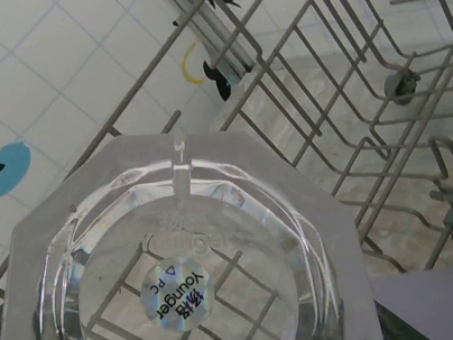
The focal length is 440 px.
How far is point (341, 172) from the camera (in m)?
0.435
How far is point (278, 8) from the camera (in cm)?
60.8
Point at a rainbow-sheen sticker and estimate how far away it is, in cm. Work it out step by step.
Location: (177, 287)
Opposite edges: (140, 295), (213, 295)
Span in the image = 213 - 140 = 73 px
Actual span ~ 1.5 cm
Distance = focal length * actual span / span in the image = 440 * 1.5 / 73 = 9.0 cm
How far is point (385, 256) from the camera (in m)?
0.316
